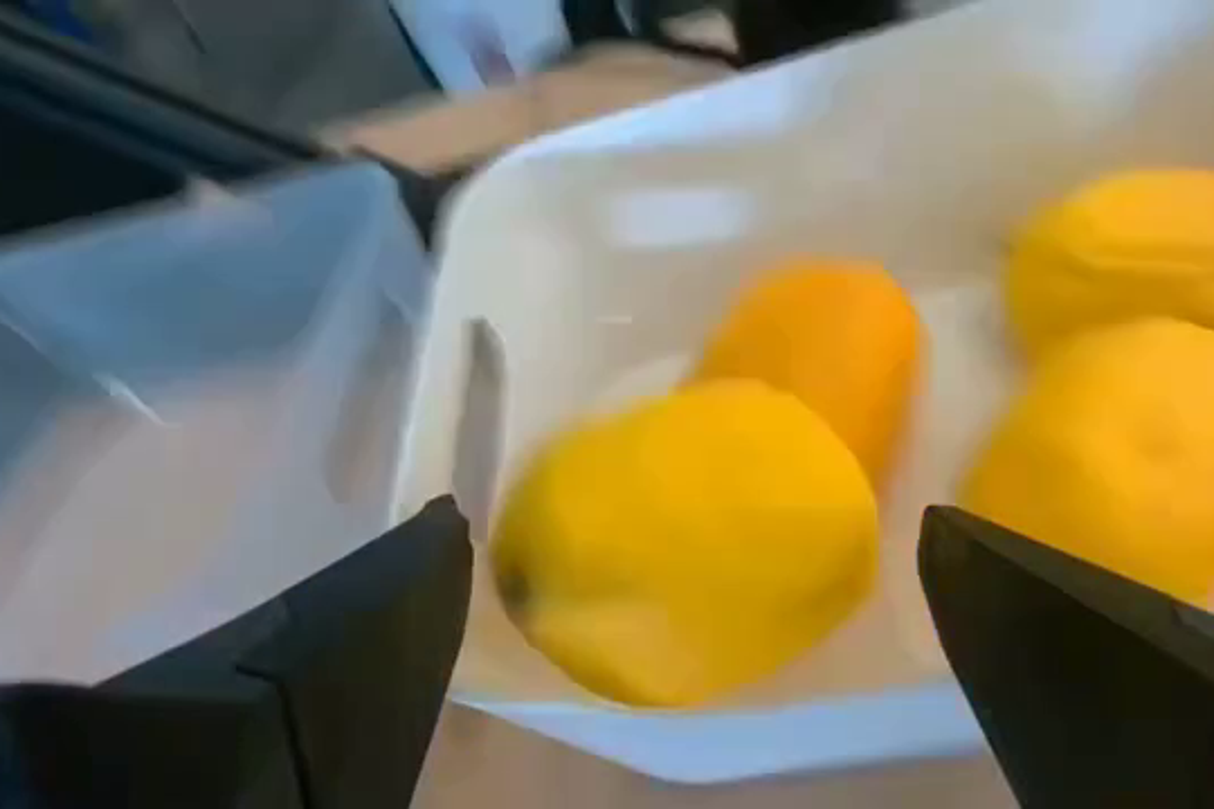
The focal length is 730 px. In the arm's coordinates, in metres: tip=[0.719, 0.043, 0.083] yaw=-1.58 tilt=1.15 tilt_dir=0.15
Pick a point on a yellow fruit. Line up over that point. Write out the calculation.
Yellow fruit: at (684, 542)
Where the gripper would land: (734, 589)
Gap right in the picture ≈ -0.007 m
Gap up in the picture ≈ 0.007 m
Picture right, in the arm's axes = (cos(yaw), sin(yaw)) = (cos(-1.58), sin(-1.58)) = (-0.009, -1.000)
Picture up, in the arm's axes = (-sin(yaw), cos(yaw)) = (1.000, -0.009)
Move = gap right * picture right + gap up * picture up = -0.007 * (-0.009, -1.000) + 0.007 * (1.000, -0.009) = (0.007, 0.007) m
New position = tip + move = (0.719, 0.043) + (0.007, 0.007) = (0.726, 0.050) m
Distance to move = sqrt(0.007^2 + 0.007^2) = 0.010 m
Lined up before moving (within 0.02 m)? 0.010 < 0.02, so yes
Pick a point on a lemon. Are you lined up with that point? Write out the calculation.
Lemon: at (819, 333)
Where the gripper would land: (734, 589)
Gap right in the picture ≈ 0.023 m
Gap up in the picture ≈ 0.061 m
Picture right, in the arm's axes = (cos(yaw), sin(yaw)) = (cos(-1.58), sin(-1.58)) = (-0.009, -1.000)
Picture up, in the arm's axes = (-sin(yaw), cos(yaw)) = (1.000, -0.009)
Move = gap right * picture right + gap up * picture up = 0.023 * (-0.009, -1.000) + 0.061 * (1.000, -0.009) = (0.061, -0.024) m
New position = tip + move = (0.719, 0.043) + (0.061, -0.024) = (0.780, 0.019) m
Distance to move = sqrt(0.061^2 + (-0.024)^2) = 0.066 m
Lined up (within 0.02 m)? 0.066 >= 0.02, so no
